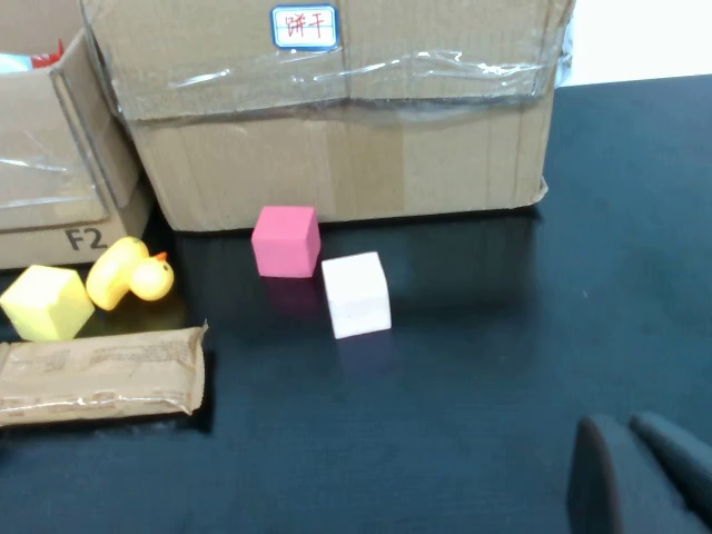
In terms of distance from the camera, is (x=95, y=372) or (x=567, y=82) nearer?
(x=95, y=372)

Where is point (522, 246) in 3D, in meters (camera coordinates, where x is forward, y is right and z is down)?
(0.478, 0.119, -0.025)

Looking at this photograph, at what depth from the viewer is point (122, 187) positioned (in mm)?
480

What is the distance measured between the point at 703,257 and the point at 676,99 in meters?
0.219

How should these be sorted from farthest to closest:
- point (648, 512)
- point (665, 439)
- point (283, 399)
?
point (283, 399), point (665, 439), point (648, 512)

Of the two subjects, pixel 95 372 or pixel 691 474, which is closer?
pixel 691 474

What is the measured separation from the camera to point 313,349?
0.421 m

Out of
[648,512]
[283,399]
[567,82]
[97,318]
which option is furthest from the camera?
[567,82]

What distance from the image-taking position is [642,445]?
0.330 ft

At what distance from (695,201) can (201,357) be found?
14.48 inches

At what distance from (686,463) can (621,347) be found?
325mm

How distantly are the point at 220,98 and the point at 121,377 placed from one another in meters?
0.187

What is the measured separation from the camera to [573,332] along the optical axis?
0.414 meters

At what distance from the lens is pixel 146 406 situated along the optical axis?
385 millimetres

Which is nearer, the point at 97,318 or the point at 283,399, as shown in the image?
the point at 283,399

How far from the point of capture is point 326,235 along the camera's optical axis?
509 mm

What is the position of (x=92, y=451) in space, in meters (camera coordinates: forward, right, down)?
(0.378, -0.145, 0.094)

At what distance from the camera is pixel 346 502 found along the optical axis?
1.122ft

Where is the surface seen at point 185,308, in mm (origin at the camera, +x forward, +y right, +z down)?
(459, -114, 18)

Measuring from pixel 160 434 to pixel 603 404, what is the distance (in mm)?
247

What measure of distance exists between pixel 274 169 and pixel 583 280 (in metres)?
0.225

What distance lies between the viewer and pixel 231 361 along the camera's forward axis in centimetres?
41.9

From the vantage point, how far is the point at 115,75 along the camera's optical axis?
0.429 m
